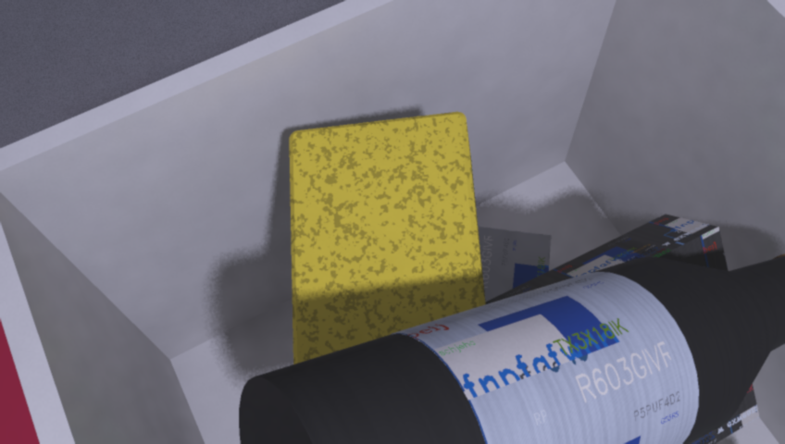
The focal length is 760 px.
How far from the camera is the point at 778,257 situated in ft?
0.959

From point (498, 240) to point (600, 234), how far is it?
10.4 centimetres

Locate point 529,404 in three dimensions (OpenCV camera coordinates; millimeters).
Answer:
(34, 45, 188)

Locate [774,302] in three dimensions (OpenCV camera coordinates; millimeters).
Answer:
(130, 28, 261)

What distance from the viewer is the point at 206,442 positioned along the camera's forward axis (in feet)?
1.427

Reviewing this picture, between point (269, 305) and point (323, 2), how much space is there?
1.319 metres

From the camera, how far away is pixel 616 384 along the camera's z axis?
20.2cm

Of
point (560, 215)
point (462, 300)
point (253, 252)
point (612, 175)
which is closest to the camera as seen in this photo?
point (462, 300)

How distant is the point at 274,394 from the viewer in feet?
0.585

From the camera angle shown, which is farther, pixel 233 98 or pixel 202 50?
pixel 202 50

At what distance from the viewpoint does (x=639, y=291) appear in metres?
0.226

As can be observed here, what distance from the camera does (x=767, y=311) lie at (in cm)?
25.3

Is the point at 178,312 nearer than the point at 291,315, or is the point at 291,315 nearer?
the point at 178,312

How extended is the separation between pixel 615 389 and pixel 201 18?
161.0cm

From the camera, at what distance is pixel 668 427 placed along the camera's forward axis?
0.701 feet

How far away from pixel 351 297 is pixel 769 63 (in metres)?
0.188

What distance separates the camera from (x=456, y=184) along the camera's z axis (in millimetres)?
277
